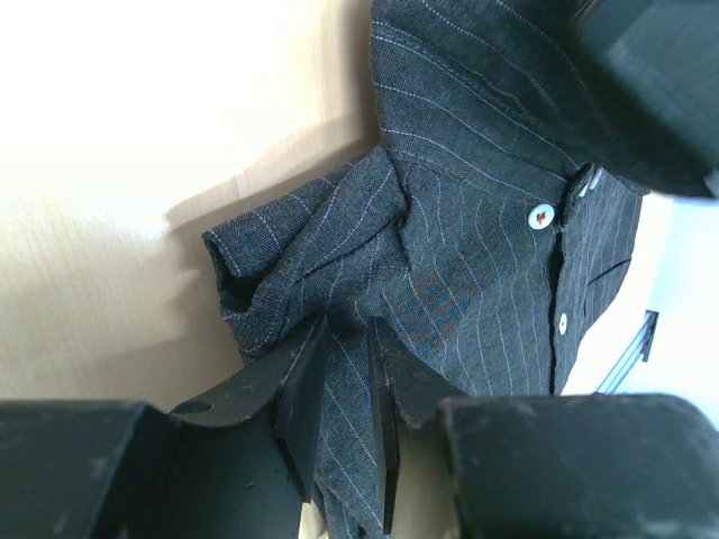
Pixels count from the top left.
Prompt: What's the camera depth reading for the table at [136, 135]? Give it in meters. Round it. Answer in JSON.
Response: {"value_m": 0.10}

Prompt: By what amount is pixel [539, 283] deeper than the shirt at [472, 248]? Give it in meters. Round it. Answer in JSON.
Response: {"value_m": 0.04}

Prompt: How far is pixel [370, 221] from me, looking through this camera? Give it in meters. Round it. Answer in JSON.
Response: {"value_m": 0.13}

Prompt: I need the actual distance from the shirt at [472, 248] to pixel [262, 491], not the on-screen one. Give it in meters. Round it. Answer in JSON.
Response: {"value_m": 0.12}

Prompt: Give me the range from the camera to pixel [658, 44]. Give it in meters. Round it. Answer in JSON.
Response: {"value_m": 0.08}

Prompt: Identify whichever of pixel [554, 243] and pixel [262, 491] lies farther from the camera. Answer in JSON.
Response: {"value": "pixel [554, 243]"}

